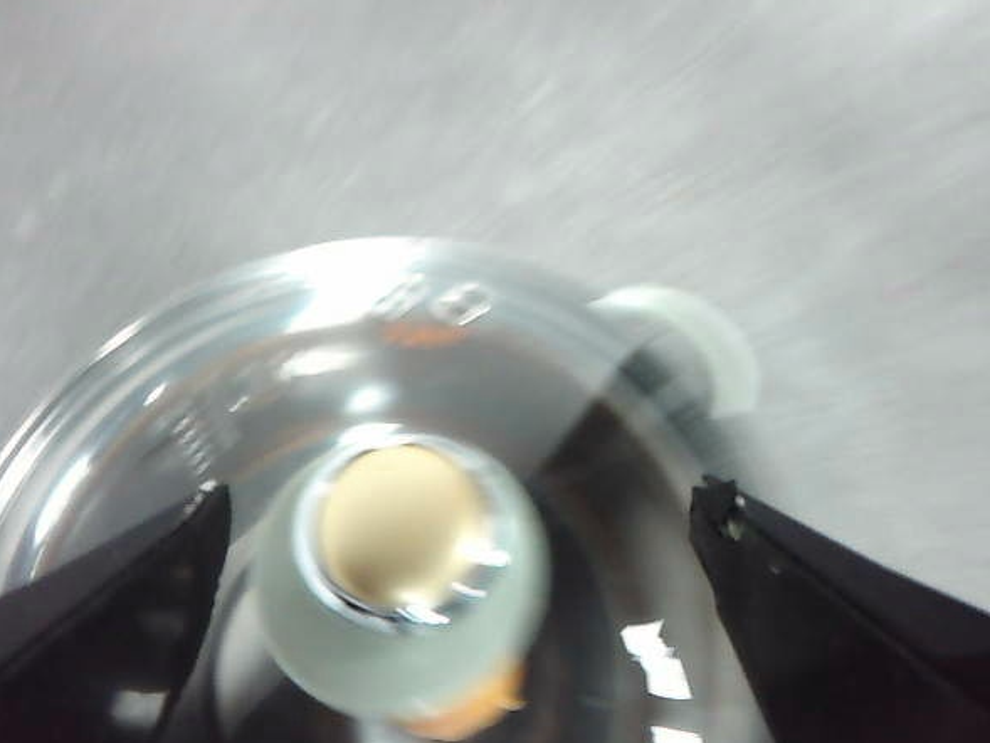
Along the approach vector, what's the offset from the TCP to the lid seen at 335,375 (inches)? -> 6.2 in
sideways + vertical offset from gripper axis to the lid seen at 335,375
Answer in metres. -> 0.050 m left, 0.041 m down
